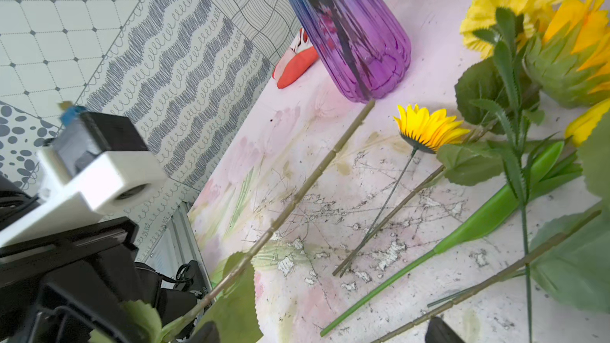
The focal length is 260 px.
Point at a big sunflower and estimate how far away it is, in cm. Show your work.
Position in the image: (582, 72)
Opposite edges: (553, 15), (608, 97)
Size in pixels = √((608 − 553)² + (97 − 15)²) = 99 px
Real size ≈ 6.6 cm
Distance = focal length × real size / size in pixels = 260 × 6.6 / 99 = 17.3 cm
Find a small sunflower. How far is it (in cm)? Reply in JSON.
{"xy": [427, 130], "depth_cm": 24.6}
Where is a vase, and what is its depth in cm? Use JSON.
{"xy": [349, 22], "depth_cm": 27.5}
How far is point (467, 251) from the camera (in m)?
0.223
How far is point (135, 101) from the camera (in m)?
0.524
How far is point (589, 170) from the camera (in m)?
0.158
